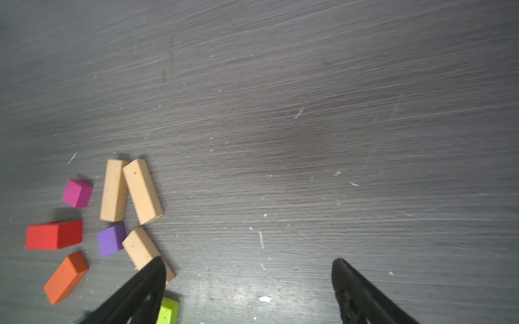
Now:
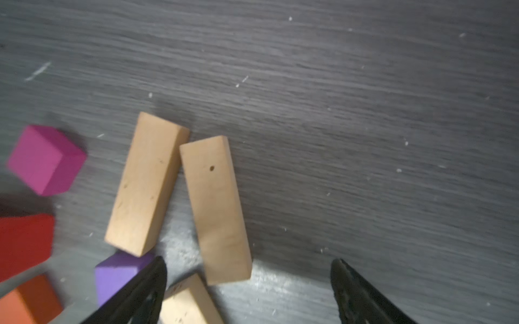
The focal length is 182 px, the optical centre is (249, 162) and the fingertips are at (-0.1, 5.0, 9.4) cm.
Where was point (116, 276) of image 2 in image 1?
[105, 234]
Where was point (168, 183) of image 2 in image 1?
[123, 187]
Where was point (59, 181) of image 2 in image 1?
[82, 201]
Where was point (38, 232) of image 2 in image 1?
[75, 227]
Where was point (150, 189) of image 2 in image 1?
[114, 189]
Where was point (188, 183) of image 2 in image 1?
[128, 185]
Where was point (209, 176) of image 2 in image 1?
[134, 176]
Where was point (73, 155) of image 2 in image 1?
[86, 187]
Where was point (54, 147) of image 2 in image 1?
[78, 185]
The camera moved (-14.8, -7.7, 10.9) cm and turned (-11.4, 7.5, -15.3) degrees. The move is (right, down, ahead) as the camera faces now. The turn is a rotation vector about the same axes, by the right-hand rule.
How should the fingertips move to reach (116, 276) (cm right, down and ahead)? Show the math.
Same point in image 1: (105, 234)
Lens distortion: small
With the camera's turn undone = (105, 234) rotated by (11.4, -7.5, 15.3) degrees = (58, 155)
Shift in y = 155 - 276 = -121 px
Pixels from centre = 155 - 162 = -7 px
Depth = (focal length · move down - pixels from centre · move ahead) / shift = (182 · (-7.7) - (-7) · 10.9) / (-121) = (-1401.4 - (-76.3)) / (-121) = -1325.1 / (-121) = 11.0 cm
Right of the camera ≈ -8.1 cm
Down from the camera ≈ 6.5 cm
Offset = (right, down, depth) - fingertips = (-8.1, 6.5, 11.0) - (-0.1, 5.0, 9.4) = (-8.0, 1.5, 1.6) cm
Is that point where the fingertips would close? no
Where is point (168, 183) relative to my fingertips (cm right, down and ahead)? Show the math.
Same point in image 1: (123, 187)
Lens distortion: small
With the camera's turn undone = (123, 187) rotated by (11.4, -7.5, 15.3) degrees = (85, 110)
Shift in x = 85 - 168 = -83 px
Pixels from centre = 85 - 249 = -164 px
Depth = (focal length · move right - pixels from centre · move ahead) / shift = (182 · (-14.8) - (-164) · 10.9) / (-83) = (-2693.6 - (-1787.6)) / (-83) = -906 / (-83) = 10.9 cm
Right of the camera = (x - centre x) · depth / focal length = (168 - 249) · 10.9 / 182 = -4.9 cm
Down from the camera = (y - centre y) · depth / focal length = (183 - 162) · 10.9 / 182 = 1.3 cm
Offset = (right, down, depth) - fingertips = (-4.9, 1.3, 10.9) - (-0.1, 5.0, 9.4) = (-4.8, -3.7, 1.5) cm
Is that point where the fingertips would close? no
